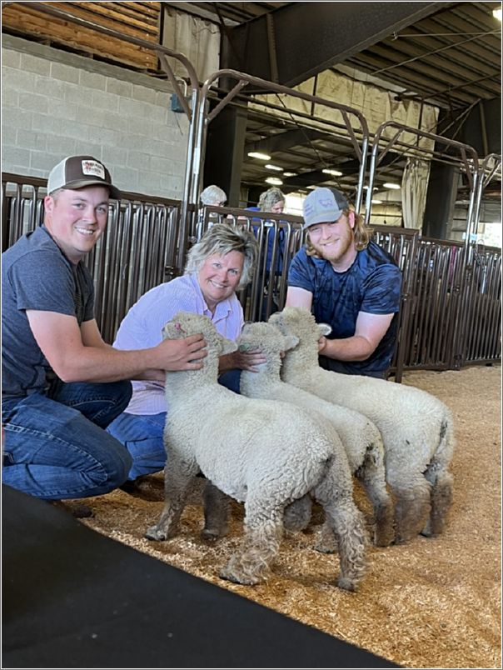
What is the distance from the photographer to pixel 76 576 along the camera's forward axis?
3.36 ft

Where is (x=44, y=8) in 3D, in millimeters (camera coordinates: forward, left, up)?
(3660, 1112, 1752)

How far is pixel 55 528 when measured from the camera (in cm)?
117

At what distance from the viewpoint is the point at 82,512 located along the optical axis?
103 inches

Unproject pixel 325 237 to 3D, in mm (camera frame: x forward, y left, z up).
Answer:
(3049, -330, 438)

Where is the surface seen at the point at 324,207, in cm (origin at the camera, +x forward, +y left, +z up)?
(291, -31, 54)

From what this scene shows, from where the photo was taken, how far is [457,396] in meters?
5.98

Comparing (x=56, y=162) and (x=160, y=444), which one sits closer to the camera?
(x=160, y=444)

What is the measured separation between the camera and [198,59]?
29.7 feet

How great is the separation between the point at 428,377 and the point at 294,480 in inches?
204

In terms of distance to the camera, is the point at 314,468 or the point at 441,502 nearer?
the point at 314,468

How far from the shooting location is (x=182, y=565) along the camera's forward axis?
2.15 meters

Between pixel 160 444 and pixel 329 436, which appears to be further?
pixel 160 444

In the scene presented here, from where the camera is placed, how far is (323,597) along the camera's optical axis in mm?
1995

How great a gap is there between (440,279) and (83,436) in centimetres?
561

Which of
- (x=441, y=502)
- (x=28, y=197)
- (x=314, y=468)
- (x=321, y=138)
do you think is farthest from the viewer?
(x=321, y=138)

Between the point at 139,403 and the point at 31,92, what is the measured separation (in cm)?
533

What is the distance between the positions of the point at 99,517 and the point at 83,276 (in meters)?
0.94

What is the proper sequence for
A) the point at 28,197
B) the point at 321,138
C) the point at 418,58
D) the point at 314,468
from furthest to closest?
the point at 321,138 → the point at 418,58 → the point at 28,197 → the point at 314,468

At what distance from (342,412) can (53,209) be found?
1.18m

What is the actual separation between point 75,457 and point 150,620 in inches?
55.9

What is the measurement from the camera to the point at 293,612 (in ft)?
6.21

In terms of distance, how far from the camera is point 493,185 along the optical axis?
15977mm
